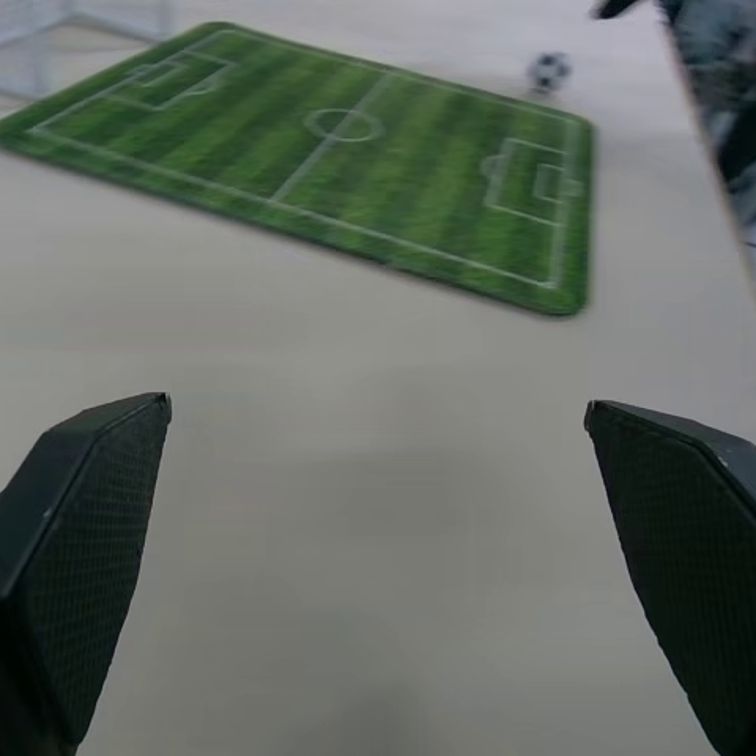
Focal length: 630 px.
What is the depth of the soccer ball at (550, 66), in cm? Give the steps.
Real size ≈ 2.4 cm
Opposite edges: (550, 52), (550, 92)
Apparent size = 92 - 52 = 40 px
Distance = focal length * real size / apparent size = 630 * 2.4 / 40 = 37.8 cm
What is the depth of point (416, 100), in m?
0.339
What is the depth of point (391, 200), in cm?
25.2
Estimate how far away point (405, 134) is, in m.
0.303
